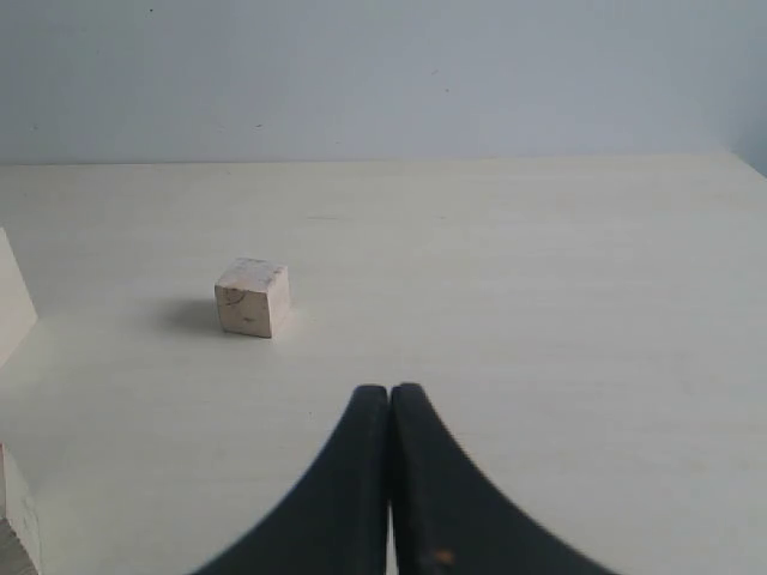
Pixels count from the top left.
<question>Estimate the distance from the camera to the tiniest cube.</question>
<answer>40.0 cm</answer>
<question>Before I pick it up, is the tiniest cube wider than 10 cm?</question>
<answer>no</answer>
